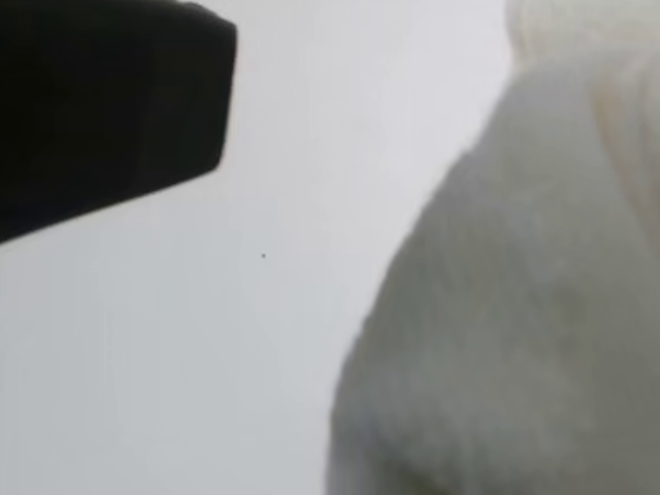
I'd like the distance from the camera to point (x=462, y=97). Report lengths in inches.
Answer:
8.4 in.
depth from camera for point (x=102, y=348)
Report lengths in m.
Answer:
0.347 m.
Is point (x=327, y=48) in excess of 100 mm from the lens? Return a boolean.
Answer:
True
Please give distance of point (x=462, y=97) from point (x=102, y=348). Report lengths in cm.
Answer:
17.8 cm.
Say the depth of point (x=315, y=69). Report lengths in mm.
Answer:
259 mm.
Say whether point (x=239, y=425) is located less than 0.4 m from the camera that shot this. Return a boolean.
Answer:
True
